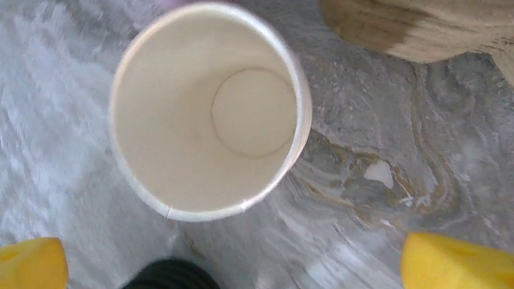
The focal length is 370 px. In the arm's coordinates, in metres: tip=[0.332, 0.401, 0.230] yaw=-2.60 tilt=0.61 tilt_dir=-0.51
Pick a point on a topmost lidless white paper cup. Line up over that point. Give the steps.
Topmost lidless white paper cup: pixel (211, 105)
Where the gripper would land: (318, 177)
Offset right in the image: about -0.066 m
Offset up in the image: about 0.055 m
Image right, in the arm's axes = (cos(yaw), sin(yaw)) = (cos(-2.60), sin(-2.60)) = (-0.857, -0.516)
Image up, in the arm's axes = (-sin(yaw), cos(yaw)) = (0.516, -0.857)
Move = offset right * image right + offset up * image up = -0.066 * (-0.857, -0.516) + 0.055 * (0.516, -0.857) = (0.085, -0.013) m
New position = tip + move = (0.332, 0.401) + (0.085, -0.013) = (0.417, 0.388) m
Length of the move = sqrt(0.085^2 + (-0.013)^2) = 0.086 m
Lined up already (within 0.02 m)? 0.086 >= 0.02, so no
